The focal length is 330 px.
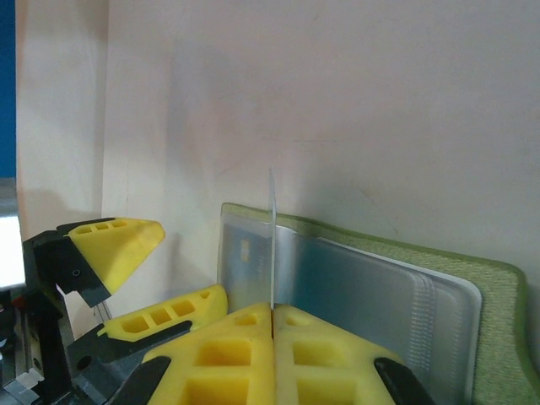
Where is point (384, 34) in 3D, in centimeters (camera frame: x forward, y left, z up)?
(11.2, -3.9, 5.7)

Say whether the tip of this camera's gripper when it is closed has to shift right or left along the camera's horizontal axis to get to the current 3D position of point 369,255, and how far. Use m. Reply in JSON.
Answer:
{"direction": "right", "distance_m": 0.034}

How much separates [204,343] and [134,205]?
1.182 feet

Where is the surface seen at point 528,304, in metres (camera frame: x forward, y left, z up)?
(0.078, -0.062, -0.024)

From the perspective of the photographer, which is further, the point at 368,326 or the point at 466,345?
the point at 368,326

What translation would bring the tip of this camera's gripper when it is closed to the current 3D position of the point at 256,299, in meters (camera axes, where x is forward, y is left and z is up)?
(0.071, 0.007, -0.015)

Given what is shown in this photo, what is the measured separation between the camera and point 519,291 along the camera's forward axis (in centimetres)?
7.9

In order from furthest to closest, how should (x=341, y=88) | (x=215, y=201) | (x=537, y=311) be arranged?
(x=215, y=201)
(x=341, y=88)
(x=537, y=311)

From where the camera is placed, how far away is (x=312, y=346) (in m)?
0.072

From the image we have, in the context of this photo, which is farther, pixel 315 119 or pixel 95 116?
pixel 95 116

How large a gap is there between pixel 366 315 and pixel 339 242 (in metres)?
0.028

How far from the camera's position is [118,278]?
0.247 m

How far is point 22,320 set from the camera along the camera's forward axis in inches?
6.52

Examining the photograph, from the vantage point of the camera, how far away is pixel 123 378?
133 mm

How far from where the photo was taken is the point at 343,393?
0.060 m

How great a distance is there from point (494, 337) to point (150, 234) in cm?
22.4

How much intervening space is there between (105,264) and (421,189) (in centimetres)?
21.9

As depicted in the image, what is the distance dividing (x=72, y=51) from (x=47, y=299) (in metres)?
0.551

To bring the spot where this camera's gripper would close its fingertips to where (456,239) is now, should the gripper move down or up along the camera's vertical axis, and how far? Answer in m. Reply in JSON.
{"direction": "up", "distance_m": 0.023}

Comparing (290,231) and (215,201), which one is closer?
(290,231)

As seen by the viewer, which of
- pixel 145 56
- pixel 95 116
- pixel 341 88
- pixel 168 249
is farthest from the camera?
pixel 95 116

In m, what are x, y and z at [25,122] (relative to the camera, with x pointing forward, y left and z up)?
(0.549, 0.406, 0.134)

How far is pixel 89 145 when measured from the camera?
60.8cm

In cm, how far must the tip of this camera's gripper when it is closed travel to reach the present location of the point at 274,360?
3.1

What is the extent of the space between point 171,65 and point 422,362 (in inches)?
11.33

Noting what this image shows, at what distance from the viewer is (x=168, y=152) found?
0.969 ft

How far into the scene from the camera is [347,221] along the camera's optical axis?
125 mm
